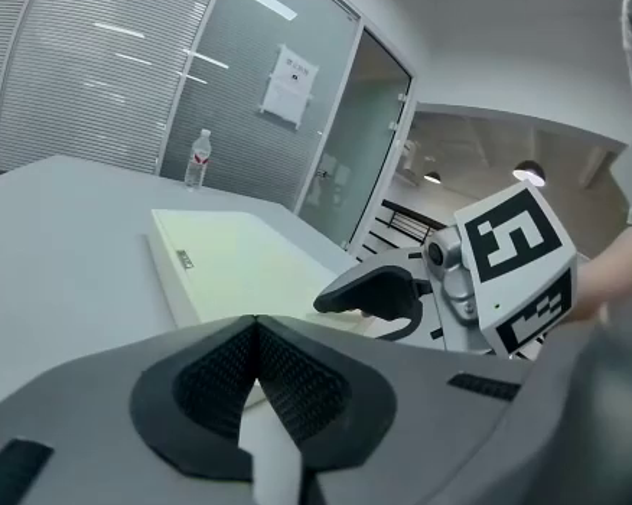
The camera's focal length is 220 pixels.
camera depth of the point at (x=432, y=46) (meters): 1.8
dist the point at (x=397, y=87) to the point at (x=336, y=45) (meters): 0.9
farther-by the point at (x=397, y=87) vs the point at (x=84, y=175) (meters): 1.5
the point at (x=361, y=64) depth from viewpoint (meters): 1.5
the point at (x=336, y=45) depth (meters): 1.2
